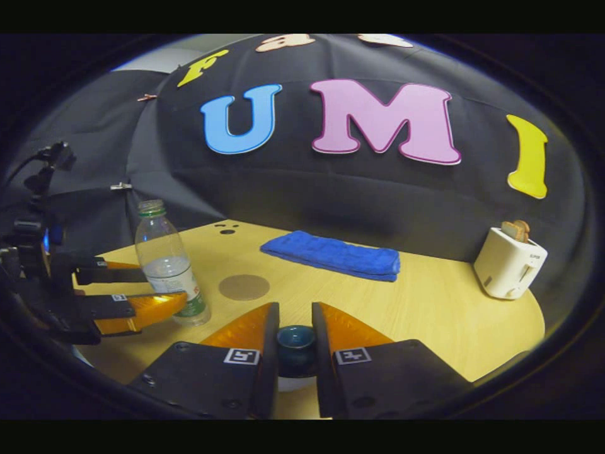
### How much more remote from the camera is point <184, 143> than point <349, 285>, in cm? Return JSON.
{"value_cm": 28.3}

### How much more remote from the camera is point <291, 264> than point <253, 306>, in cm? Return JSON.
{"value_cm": 16.8}

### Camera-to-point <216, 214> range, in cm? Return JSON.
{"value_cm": 80.7}

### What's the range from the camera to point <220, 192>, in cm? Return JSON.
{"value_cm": 74.3}

